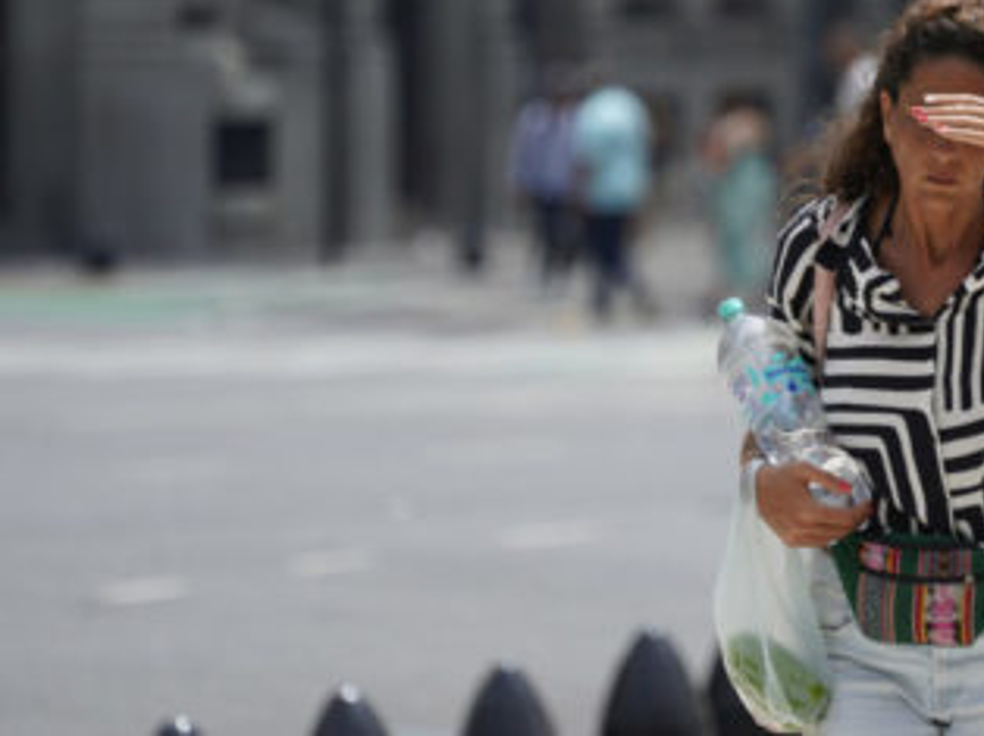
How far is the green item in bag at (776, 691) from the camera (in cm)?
867.8
